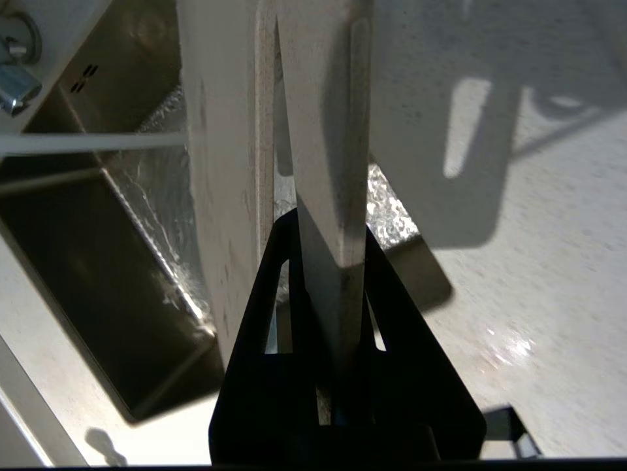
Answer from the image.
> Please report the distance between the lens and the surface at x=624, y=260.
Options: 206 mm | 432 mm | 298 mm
298 mm
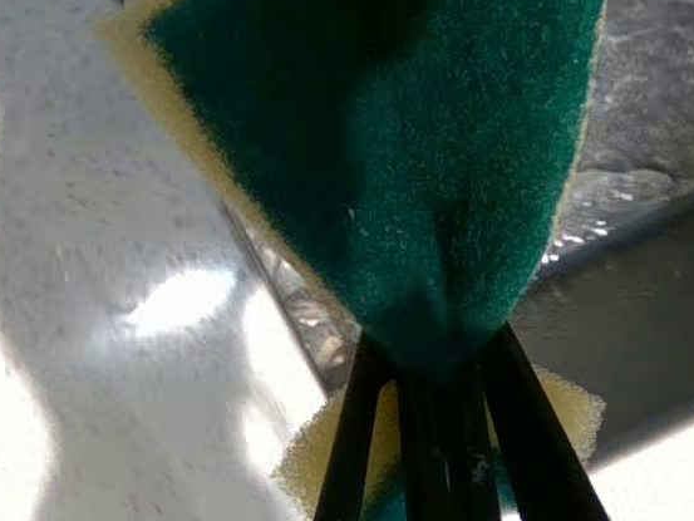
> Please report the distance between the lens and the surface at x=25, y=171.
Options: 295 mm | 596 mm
295 mm
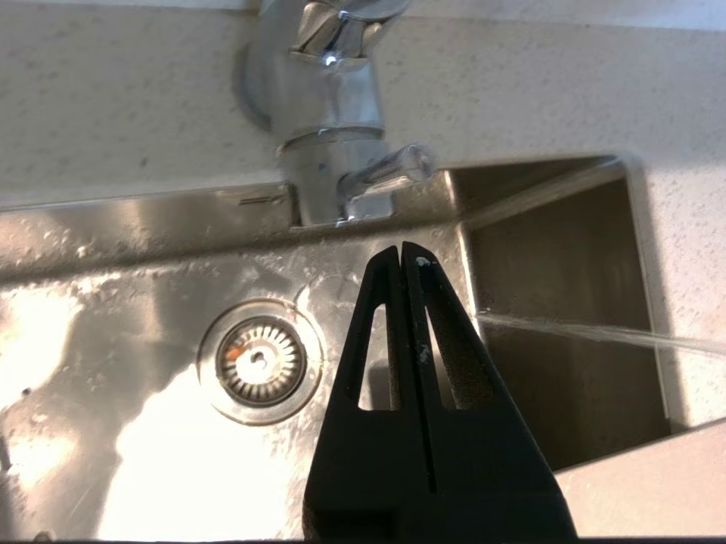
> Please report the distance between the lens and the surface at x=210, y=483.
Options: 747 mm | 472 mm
472 mm
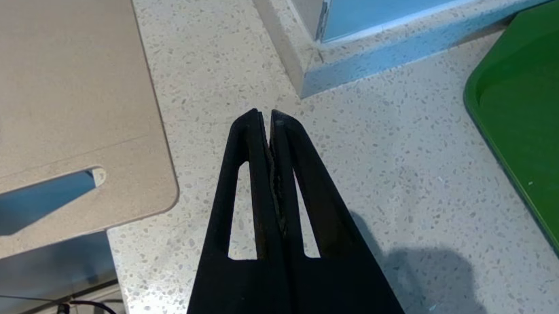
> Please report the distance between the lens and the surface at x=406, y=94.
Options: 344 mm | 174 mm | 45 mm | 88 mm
344 mm
